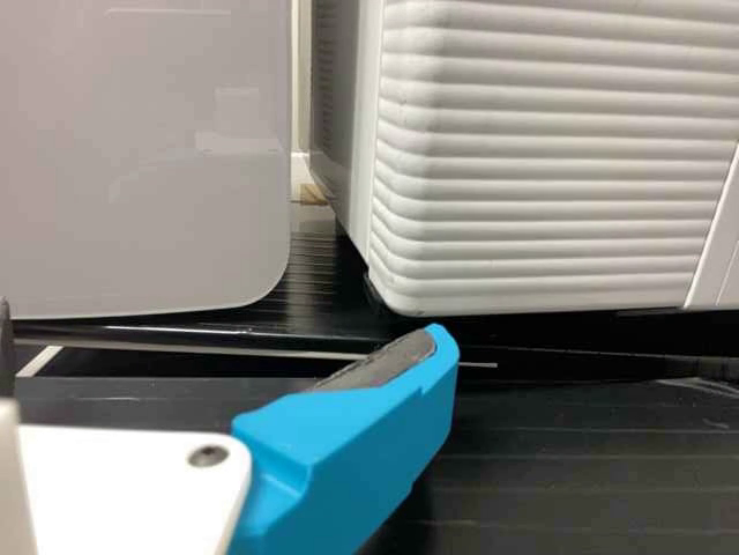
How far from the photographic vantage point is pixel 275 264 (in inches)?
11.47

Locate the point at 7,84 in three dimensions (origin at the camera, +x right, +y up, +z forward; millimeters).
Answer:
(-157, 83, 226)

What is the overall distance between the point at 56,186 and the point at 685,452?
31.7 cm

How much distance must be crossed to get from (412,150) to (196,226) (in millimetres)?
121

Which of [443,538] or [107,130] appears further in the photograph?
[107,130]

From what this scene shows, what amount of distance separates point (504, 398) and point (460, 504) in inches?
3.17

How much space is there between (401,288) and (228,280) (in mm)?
100

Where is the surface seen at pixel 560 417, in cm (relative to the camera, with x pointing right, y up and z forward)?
(9.4, -6.9, 25.6)

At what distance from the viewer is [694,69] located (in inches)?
8.89

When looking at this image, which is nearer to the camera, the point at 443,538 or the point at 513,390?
the point at 443,538

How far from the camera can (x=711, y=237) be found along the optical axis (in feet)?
0.86

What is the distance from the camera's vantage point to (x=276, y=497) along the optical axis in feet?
0.25

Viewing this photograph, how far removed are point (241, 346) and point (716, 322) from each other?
29.1 centimetres

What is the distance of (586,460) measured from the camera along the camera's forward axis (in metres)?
0.23

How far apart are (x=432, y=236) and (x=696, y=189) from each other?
129 millimetres

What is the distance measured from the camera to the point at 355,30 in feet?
0.90

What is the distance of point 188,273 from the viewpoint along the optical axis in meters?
0.28

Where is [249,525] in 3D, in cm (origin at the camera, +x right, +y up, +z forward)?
(-1.6, -3.3, 7.0)

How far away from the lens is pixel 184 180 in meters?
0.26

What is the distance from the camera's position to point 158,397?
24.6cm
